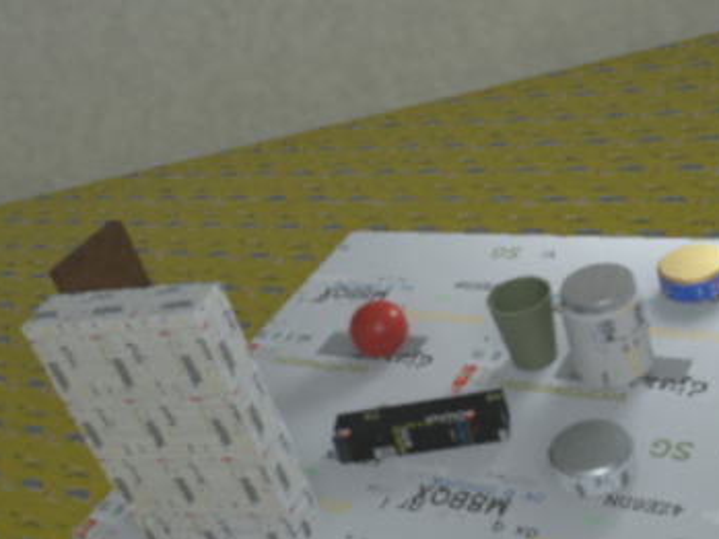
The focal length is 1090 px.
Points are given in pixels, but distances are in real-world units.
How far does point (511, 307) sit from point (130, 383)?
0.463 meters

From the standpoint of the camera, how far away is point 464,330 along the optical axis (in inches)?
54.12

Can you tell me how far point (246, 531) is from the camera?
1134 mm

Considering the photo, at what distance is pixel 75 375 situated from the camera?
1077 mm

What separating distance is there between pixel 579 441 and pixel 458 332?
32.3 cm

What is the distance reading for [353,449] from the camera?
1.205 meters

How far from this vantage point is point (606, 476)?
1038mm

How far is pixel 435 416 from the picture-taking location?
1177 mm

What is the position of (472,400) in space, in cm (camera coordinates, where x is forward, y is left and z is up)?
(118.2, -12.4, -14.3)

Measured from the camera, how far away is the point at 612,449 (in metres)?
1.056

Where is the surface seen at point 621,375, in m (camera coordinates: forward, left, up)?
(1.174, -0.284, -0.115)

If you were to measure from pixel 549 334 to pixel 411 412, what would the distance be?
0.184m

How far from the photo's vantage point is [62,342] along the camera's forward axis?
105.5cm

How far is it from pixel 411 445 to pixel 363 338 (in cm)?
19.3

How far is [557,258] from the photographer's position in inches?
57.20

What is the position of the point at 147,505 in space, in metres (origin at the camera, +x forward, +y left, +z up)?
(1.162, 0.227, -0.253)

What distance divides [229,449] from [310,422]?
250 mm
